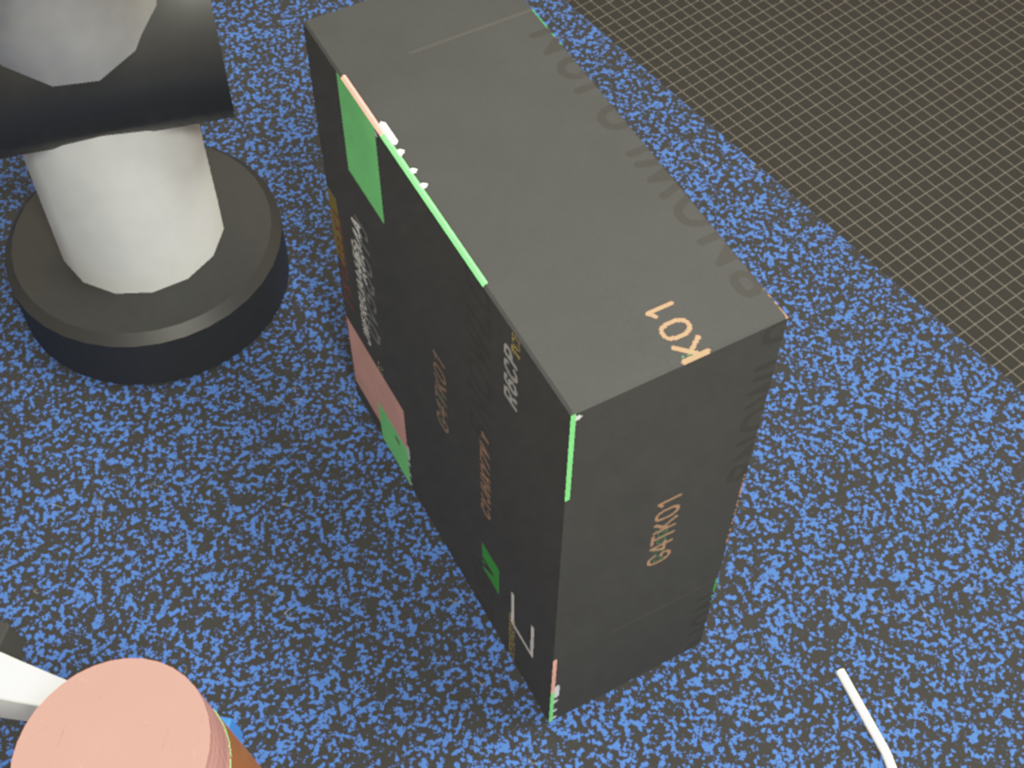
What is the depth value of the spot at (678, 575)? Round it.
0.47 metres
What is the depth value of the spot at (88, 325)? Round it.
0.58 metres
What is the depth value of the box located at (539, 332)? Round it.
0.36 metres
What is the depth value of the spot at (84, 241)? Round it.
0.56 metres
What is the depth value of the spot at (122, 292)? Round it.
0.59 metres
